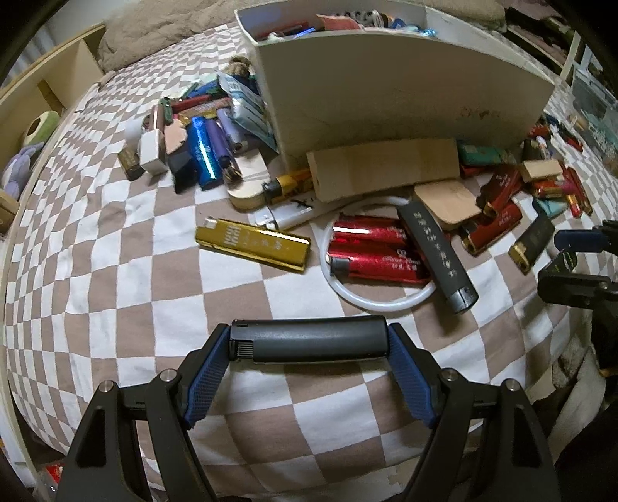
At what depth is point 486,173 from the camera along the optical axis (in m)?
0.164

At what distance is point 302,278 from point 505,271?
14.8 centimetres

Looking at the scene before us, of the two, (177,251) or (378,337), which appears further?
(177,251)

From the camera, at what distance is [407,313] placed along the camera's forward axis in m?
0.127

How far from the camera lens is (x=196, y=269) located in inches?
5.73

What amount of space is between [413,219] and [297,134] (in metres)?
0.090

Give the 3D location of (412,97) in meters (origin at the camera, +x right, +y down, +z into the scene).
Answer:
(0.071, -0.112, 0.118)

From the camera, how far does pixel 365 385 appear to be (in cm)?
11.3

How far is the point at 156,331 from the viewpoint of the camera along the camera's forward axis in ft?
0.416

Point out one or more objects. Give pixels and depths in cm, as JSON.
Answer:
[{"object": "plain black lighter", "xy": [309, 340], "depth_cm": 10.5}]

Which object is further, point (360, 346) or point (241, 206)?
point (241, 206)

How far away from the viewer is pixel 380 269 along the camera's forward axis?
0.432 feet

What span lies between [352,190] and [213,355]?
0.122 metres

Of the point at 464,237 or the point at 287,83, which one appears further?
the point at 464,237

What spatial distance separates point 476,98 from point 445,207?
0.341 ft

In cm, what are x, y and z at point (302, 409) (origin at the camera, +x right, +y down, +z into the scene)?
(-0.2, 7.7, 11.0)

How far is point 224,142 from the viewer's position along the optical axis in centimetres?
16.0

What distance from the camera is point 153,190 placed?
7.12 inches
